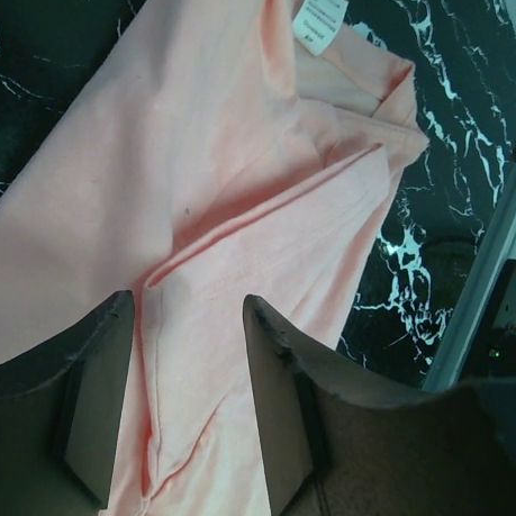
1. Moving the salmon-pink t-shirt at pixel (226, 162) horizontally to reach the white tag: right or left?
right
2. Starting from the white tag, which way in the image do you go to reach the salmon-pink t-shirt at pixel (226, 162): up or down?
down
